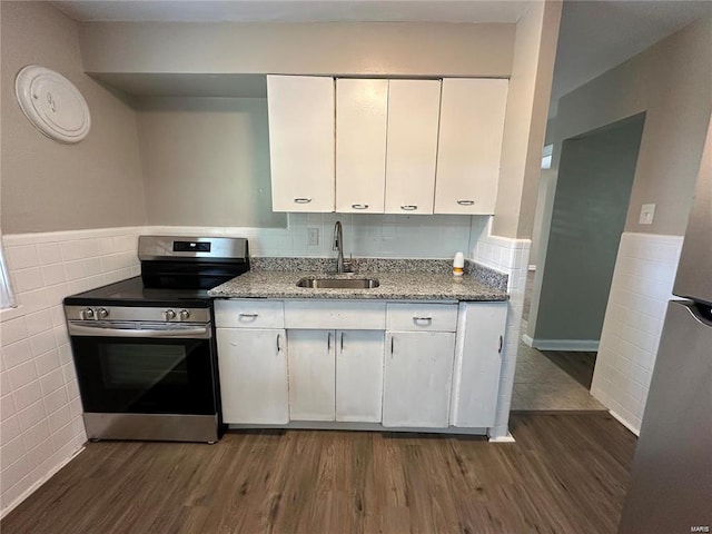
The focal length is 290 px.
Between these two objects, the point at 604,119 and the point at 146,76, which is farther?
the point at 604,119

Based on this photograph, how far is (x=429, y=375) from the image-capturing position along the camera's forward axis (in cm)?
168

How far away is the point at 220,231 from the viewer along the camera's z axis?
2.16 m

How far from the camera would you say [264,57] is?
5.42 ft

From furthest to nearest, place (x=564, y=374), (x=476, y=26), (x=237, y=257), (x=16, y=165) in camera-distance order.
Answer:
1. (x=564, y=374)
2. (x=237, y=257)
3. (x=476, y=26)
4. (x=16, y=165)

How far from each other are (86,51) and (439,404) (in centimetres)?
289

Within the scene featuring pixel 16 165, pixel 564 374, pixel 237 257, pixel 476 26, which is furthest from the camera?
pixel 564 374

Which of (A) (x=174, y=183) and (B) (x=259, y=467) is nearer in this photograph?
(B) (x=259, y=467)

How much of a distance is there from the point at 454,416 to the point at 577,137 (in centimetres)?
256

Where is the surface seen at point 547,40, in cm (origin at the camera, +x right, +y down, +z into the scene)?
(93, -110, 140)

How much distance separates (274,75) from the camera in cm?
167

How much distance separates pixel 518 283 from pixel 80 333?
2.40 metres

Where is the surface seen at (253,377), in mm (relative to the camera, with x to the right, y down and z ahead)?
(-601, 647, 1677)

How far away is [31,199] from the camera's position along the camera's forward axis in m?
1.40

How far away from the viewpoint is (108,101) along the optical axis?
1.84m

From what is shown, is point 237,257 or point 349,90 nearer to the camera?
point 349,90

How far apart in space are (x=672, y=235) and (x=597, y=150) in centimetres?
128

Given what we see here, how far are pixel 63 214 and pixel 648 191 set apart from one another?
3.50 meters

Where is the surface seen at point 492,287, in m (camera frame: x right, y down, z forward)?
(0.81, 0.12, 1.71)

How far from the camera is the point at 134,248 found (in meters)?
2.03

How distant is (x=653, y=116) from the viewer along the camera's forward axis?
183 cm

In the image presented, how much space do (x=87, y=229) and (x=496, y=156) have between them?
2.48 m

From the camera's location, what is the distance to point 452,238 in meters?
2.16
